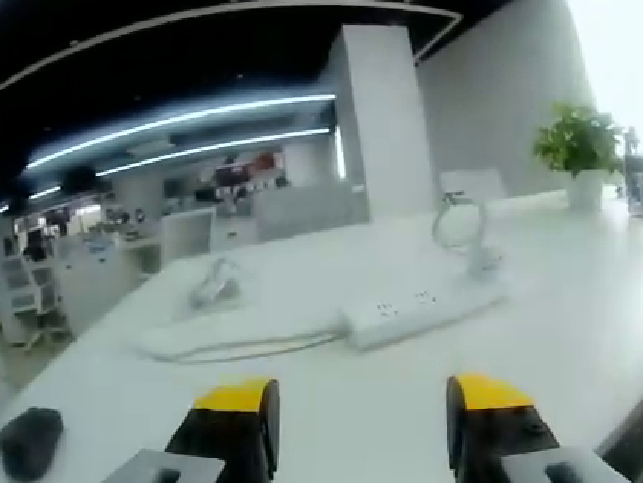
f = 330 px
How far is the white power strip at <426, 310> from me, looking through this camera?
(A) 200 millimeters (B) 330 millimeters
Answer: B
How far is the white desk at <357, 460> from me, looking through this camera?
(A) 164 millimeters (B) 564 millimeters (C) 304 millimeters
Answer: A
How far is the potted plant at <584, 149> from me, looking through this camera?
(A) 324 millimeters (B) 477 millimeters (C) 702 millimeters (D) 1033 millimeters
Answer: C
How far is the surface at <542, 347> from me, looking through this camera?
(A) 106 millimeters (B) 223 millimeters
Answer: B
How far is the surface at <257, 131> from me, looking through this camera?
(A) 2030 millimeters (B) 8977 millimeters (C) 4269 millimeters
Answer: C
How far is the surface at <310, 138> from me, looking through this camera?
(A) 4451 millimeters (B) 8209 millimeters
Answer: A
